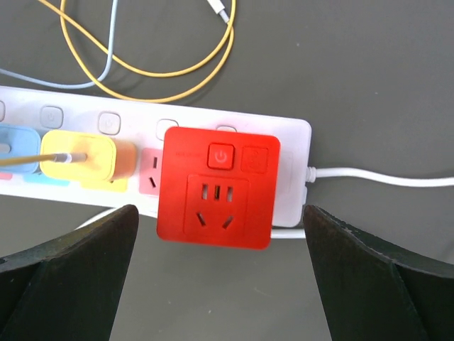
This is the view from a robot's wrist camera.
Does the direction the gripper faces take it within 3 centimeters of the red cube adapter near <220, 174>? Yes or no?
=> yes
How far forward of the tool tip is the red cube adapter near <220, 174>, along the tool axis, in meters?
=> 0.012 meters
